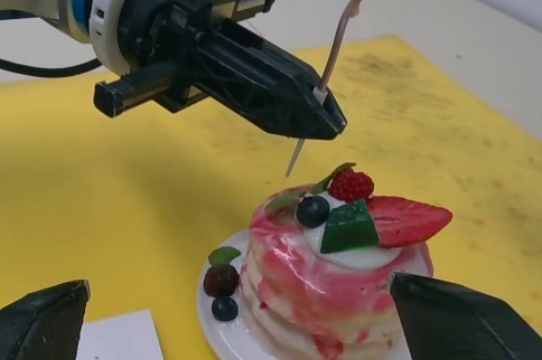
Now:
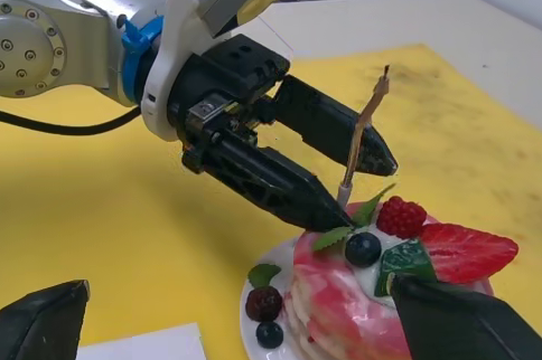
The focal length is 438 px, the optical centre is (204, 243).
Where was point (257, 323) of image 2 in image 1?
[213, 298]
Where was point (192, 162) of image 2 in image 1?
moved
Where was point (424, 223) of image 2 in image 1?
[372, 194]
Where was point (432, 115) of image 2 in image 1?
[401, 105]
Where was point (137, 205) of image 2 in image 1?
[103, 190]
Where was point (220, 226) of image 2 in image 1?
[183, 210]
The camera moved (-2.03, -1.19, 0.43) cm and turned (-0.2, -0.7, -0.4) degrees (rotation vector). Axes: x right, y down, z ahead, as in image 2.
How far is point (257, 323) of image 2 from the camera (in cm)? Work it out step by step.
Match in image 1: (213, 298)
Lens distortion: small
With the camera's turn undone = (213, 298) rotated by (0.2, 0.7, 0.4) degrees = (218, 297)
Shift in x = 218 - 257 = -39 px
Pixels from centre = 218 - 204 = 14 px
Depth = (focal length * move right - pixels from centre * move ahead) / shift = (438 * (-2.03) - 14 * 0.43) / (-39) = (-889.14 - 6.02) / (-39) = -895.16 / (-39) = 23.0 cm
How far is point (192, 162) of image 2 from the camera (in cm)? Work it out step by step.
Match in image 1: it moved, so can't triangulate
Depth by eye ~ 21.2 cm
